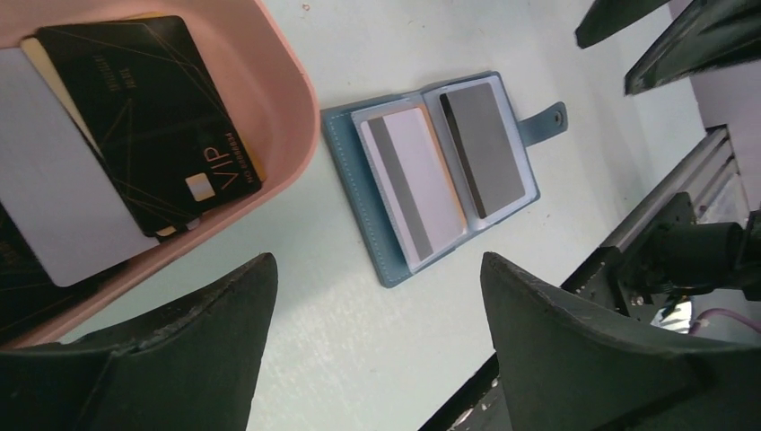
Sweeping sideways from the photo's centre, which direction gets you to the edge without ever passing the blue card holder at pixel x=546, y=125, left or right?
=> Left
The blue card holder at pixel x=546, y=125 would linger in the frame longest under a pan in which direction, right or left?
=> Right
